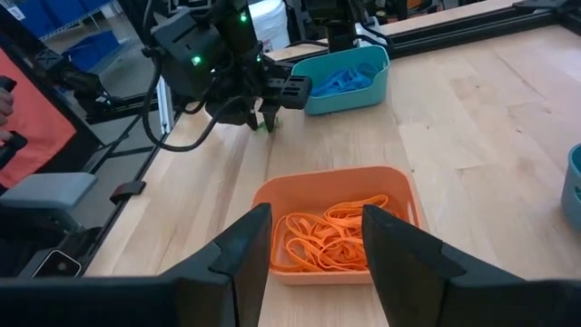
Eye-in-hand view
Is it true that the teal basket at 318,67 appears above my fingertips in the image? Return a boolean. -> true
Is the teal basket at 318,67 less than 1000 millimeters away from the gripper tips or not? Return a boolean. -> true
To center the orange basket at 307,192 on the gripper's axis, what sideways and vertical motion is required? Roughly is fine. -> right by 5 millimeters, then down by 84 millimeters
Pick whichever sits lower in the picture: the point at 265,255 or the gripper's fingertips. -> the point at 265,255
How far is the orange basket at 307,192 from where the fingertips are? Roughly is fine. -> 211 millimeters
